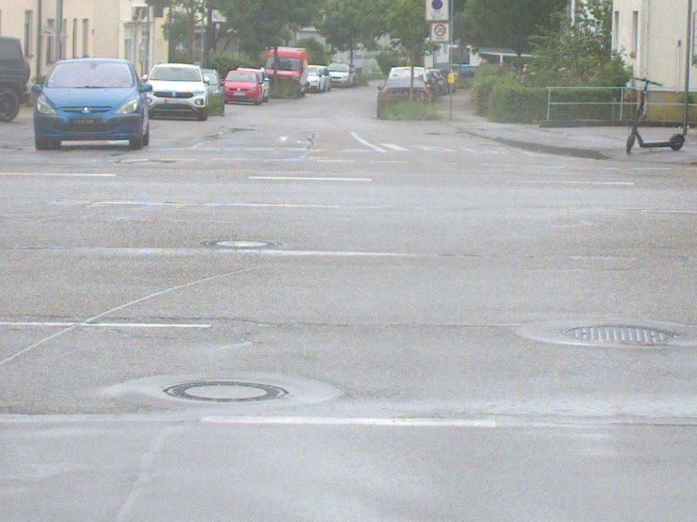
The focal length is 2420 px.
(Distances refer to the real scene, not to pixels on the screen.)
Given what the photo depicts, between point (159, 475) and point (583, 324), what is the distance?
5857 mm

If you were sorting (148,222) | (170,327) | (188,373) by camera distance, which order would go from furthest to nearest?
(148,222)
(170,327)
(188,373)

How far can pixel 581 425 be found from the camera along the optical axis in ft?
41.2

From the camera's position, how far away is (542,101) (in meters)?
75.4

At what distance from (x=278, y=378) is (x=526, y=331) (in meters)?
2.53

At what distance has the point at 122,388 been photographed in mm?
13633

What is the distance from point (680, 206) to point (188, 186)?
5.49 metres

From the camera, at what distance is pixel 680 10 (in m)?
74.0

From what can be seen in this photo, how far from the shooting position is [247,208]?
2455 cm

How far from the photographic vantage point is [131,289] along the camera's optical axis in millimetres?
17875

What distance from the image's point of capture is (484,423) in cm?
1263

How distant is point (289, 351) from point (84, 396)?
2039mm

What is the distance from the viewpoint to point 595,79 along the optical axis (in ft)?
247

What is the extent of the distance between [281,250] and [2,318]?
4921mm

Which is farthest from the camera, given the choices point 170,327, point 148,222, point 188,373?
point 148,222

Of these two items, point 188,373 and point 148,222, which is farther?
point 148,222

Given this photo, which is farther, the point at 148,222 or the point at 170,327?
the point at 148,222

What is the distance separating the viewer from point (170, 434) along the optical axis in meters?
12.1

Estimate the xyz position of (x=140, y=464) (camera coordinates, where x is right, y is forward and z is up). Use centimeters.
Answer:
(-96, 1117, -93)

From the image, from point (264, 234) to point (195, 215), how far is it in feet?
6.14

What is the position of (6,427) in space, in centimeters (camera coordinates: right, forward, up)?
(-175, 1241, -85)

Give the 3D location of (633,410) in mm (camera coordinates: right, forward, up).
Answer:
(1552, 13171, -808)
